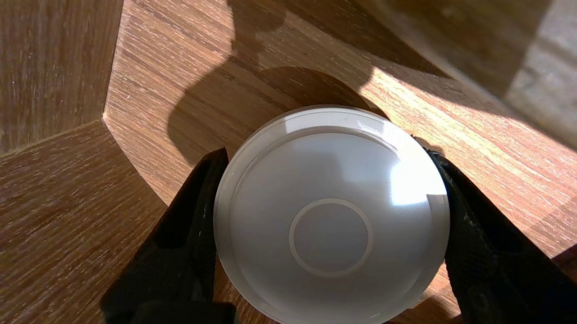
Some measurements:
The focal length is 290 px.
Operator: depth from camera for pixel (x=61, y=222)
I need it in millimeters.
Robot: 139
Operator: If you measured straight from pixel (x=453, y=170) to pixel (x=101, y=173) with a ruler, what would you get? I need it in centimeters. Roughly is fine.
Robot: 18
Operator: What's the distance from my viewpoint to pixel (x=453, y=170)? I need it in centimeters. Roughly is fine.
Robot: 9
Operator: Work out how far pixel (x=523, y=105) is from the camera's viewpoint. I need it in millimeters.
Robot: 119
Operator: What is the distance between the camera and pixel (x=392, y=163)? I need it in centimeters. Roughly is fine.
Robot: 8
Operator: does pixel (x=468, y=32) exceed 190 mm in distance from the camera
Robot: Nope.
